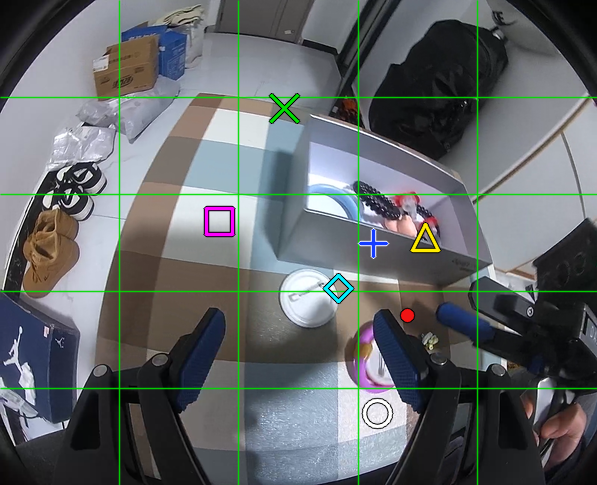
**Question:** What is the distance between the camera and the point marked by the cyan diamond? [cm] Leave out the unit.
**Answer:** 17.1

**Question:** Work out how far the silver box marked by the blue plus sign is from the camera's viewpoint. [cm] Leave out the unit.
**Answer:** 13.5

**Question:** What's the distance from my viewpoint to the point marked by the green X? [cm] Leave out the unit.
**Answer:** 25.1

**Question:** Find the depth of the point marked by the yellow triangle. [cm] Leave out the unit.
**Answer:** 21.0

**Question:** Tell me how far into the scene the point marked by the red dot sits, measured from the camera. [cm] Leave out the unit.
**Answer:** 17.9

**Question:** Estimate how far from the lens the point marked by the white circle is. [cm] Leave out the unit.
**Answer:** 13.6

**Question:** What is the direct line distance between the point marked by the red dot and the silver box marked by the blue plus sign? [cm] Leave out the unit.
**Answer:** 9.0

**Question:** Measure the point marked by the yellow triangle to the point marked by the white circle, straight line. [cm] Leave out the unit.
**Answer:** 17.2

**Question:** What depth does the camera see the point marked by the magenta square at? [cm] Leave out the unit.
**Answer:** 16.3

